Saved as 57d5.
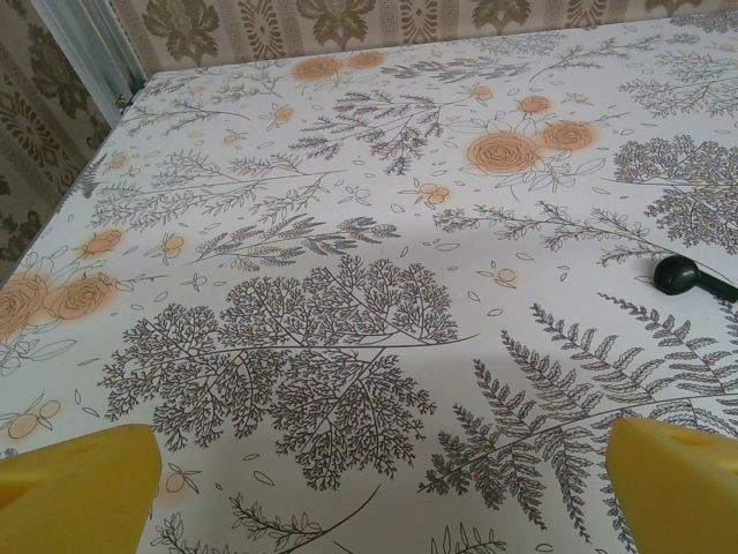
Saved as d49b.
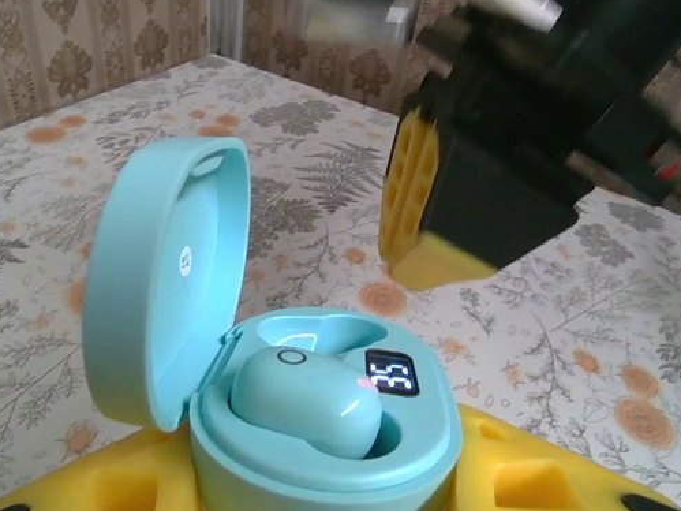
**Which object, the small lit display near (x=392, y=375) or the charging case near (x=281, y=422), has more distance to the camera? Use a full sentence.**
Of the small lit display near (x=392, y=375) and the charging case near (x=281, y=422), the one with the larger depth is the small lit display.

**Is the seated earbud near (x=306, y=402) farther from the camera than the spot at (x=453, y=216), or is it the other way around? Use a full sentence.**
In this photo, of the seated earbud near (x=306, y=402) and the spot at (x=453, y=216), the more distant one is the spot at (x=453, y=216).

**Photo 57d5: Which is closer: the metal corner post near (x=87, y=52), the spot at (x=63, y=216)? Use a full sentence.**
For the metal corner post near (x=87, y=52) versus the spot at (x=63, y=216), closer to the camera is the spot at (x=63, y=216).

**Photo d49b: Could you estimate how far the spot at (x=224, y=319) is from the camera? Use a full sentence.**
The spot at (x=224, y=319) appears at a camera distance of 10.3 centimeters.

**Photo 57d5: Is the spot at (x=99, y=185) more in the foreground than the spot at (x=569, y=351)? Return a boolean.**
false

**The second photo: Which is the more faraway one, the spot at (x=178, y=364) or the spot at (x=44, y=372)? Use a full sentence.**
From the camera's viewpoint, the farther of the spot at (x=178, y=364) and the spot at (x=44, y=372) is the spot at (x=44, y=372).

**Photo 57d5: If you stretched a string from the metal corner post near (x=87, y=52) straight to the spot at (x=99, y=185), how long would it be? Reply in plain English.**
Straight-line distance, the metal corner post near (x=87, y=52) to the spot at (x=99, y=185): 18.8 centimeters.

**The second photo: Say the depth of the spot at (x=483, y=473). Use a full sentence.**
The z-distance from the camera to the spot at (x=483, y=473) is 6.9 centimeters.

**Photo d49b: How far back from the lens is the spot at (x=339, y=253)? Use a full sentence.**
Relative to the camera, the spot at (x=339, y=253) sits at a depth of 47.3 centimeters.

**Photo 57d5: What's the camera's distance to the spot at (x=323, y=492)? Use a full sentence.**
The spot at (x=323, y=492) lies at roughly 15.5 centimeters from the camera.

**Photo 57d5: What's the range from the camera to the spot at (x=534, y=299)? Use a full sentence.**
Looking through the camera, the spot at (x=534, y=299) is about 19.5 centimeters away.

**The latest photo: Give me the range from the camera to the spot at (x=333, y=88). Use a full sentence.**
From the lens, the spot at (x=333, y=88) is about 82.6 centimeters away.

